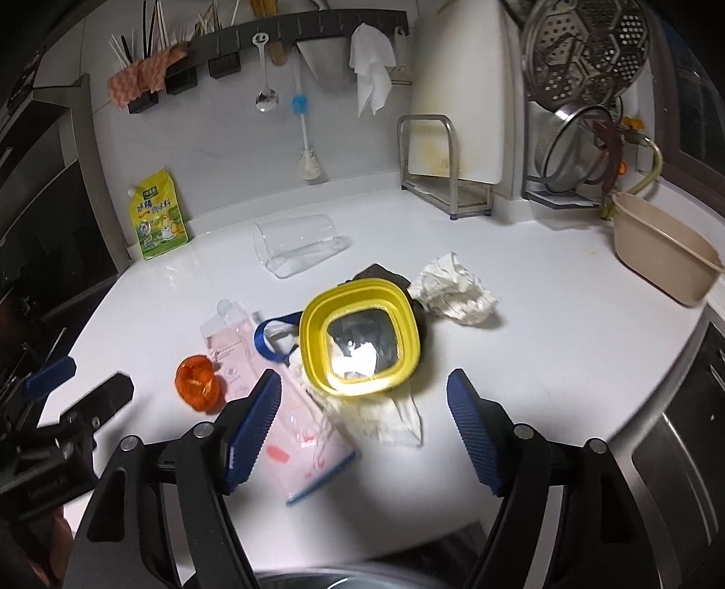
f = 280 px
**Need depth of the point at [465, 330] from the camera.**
22.3 cm

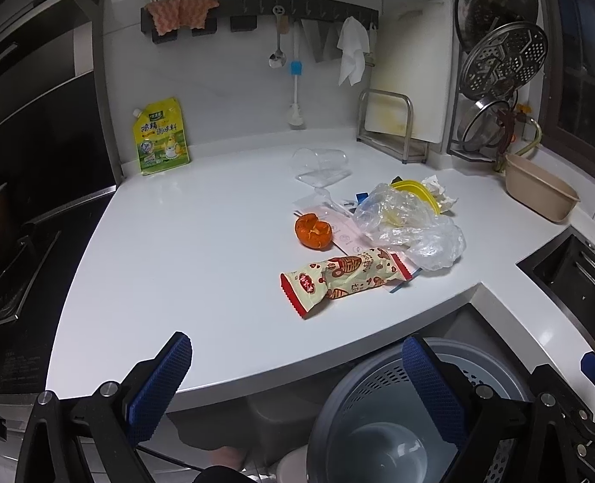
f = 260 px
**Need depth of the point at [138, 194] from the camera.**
46.0 cm

